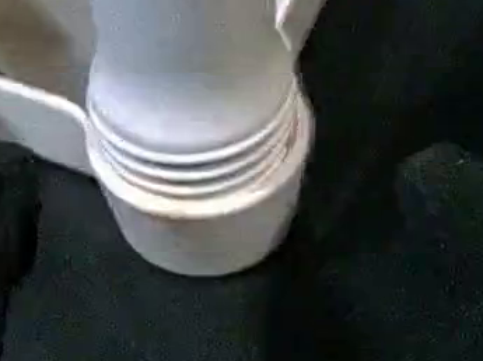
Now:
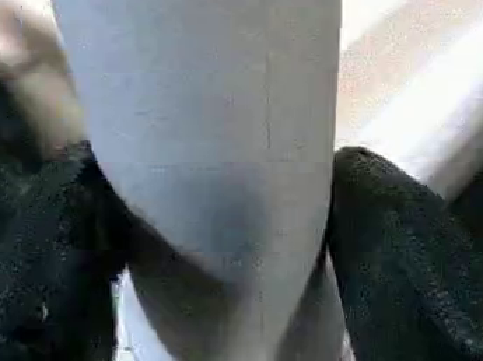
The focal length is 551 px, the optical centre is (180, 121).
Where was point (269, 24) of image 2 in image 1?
moved
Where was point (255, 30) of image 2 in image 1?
moved
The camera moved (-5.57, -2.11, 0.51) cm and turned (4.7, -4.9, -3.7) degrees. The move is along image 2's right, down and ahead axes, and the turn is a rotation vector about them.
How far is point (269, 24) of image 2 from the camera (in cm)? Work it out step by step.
Same point in image 1: it moved, so can't triangulate
Estimated depth ≈ 5.7 cm
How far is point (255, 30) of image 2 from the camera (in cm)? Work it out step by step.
Same point in image 1: it moved, so can't triangulate
Estimated depth ≈ 5.6 cm
